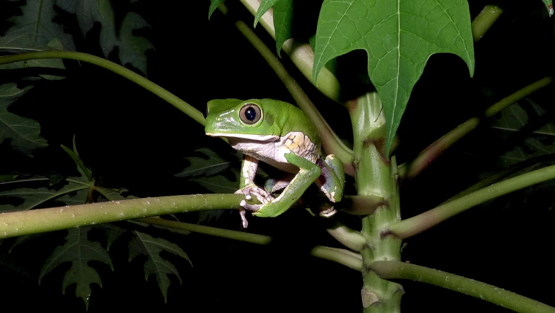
1. Looking at this picture, how long is the green tree frog at pixel column 276, row 150? A rough figure will do. Use a full sentence.
The maximum extent of the green tree frog at pixel column 276, row 150 is roughly 110 millimeters.
2. Find the distance between the green tree frog at pixel column 276, row 150 and the camera. A rough figure will do. Use a full sentence.
The camera's distance to the green tree frog at pixel column 276, row 150 comes out to 473 millimeters.
